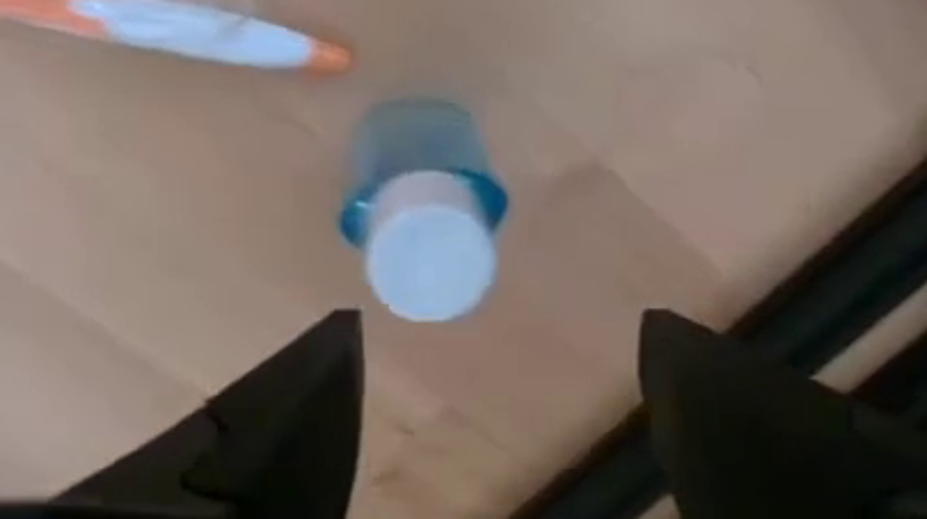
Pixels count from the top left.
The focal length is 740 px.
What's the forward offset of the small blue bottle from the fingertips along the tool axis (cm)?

2.6 centimeters

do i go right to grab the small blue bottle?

no

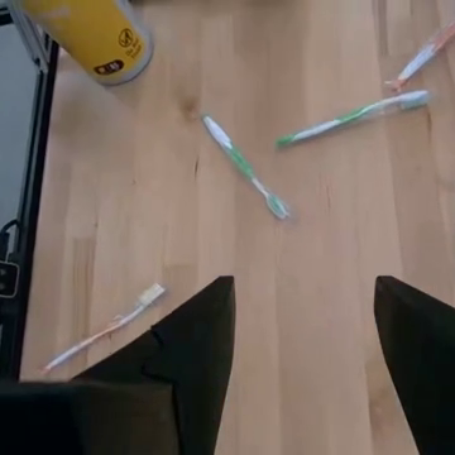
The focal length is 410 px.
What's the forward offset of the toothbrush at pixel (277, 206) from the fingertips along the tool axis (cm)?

36.4 centimeters

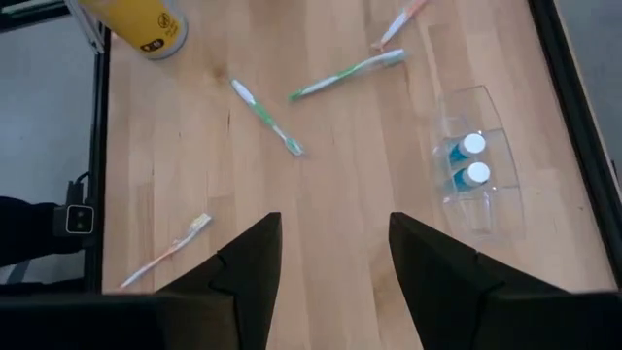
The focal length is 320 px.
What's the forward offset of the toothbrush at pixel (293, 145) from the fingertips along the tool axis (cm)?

36.7 centimeters

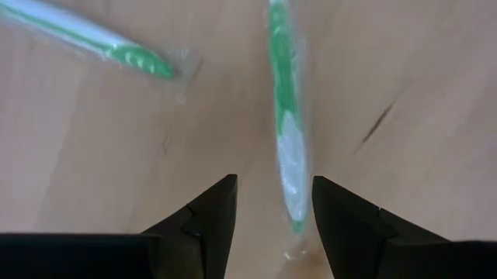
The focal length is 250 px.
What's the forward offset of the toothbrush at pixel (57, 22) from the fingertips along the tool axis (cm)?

2.5 centimeters

